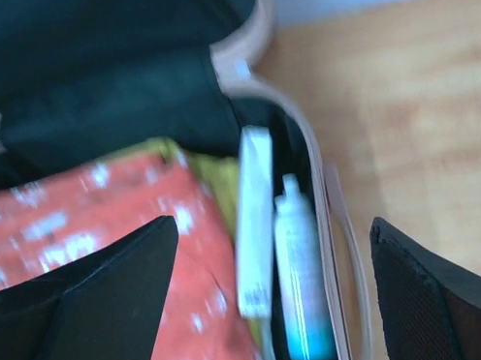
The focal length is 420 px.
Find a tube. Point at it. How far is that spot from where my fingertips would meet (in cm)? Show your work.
Where the fingertips would meet: pixel (269, 225), depth ≈ 14.9 cm
Tube: pixel (254, 222), depth ≈ 37.4 cm
Forward = object depth - fingertip depth = 37.4 - 14.9 = 22.5 cm
Right of the fingertips ≈ -2.2 cm
Down from the fingertips ≈ 2.6 cm
Straight-line distance = √(forward² + right² + down²) = √(22.5² + (-2.2)² + 2.6²) = 22.8 cm
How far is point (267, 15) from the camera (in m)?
0.32
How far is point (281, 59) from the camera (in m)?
0.50
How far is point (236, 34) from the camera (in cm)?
34.5
